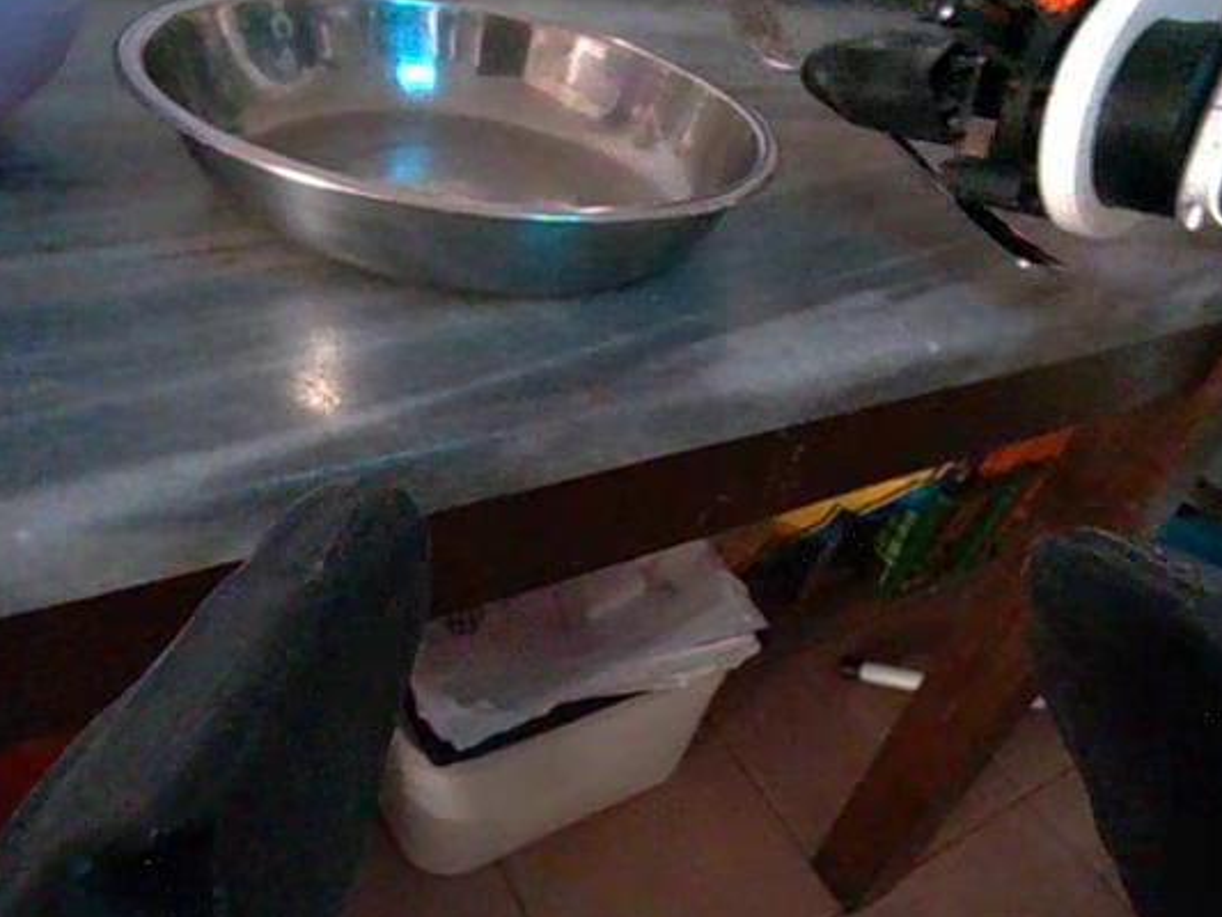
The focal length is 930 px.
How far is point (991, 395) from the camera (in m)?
0.284
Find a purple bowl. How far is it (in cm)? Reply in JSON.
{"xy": [3, 1], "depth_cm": 18.0}
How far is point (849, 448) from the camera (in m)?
0.259
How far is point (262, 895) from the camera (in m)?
0.064
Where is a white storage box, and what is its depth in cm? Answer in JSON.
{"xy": [461, 814], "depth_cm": 75.3}
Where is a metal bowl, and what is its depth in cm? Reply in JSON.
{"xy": [436, 143], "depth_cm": 26.5}
